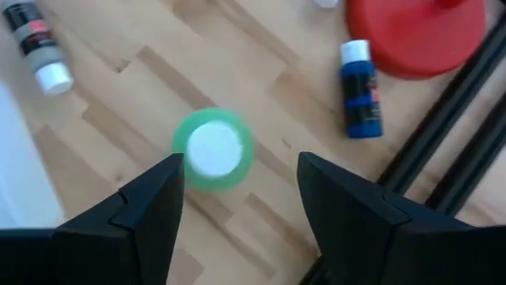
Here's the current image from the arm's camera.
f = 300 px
1. If the image centre were the origin and the x-axis pointed left, would the dark blue bottle seen at x=359, y=91's x value be negative or positive?
[A] positive [B] negative
B
2. Going by the picture, should the dark blue bottle seen at x=359, y=91 be shifted right or left to make it less off-centre?
[A] left [B] right
A
